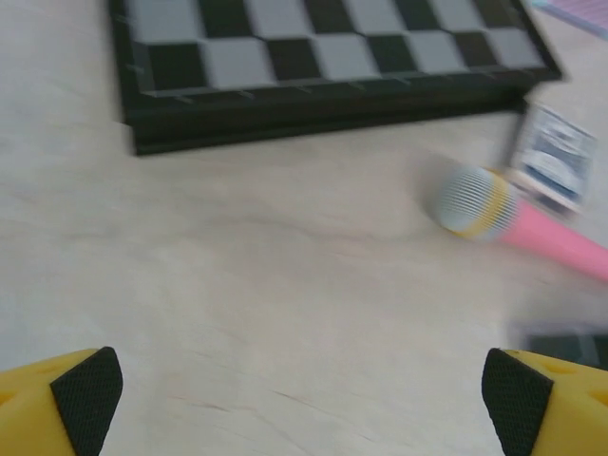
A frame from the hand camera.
is the toy microphone located at [513, 214] closer than 100 mm to the camera
Answer yes or no. Answer: No
Give me the depth of the point at [446, 420]. Answer in mm. Answer: 239 mm
What is the distance between the camera and the checkerboard located at [313, 57]? Answer in mm. Answer: 266 mm
distance from camera to the point at [116, 216]? Answer in mm. Answer: 239 mm
Estimate the camera's range to the point at [18, 156]. Answer in mm. Answer: 239 mm
How far is the checkerboard located at [313, 57] located from the toy microphone located at [513, 214]? Answer in mm. Answer: 177 mm
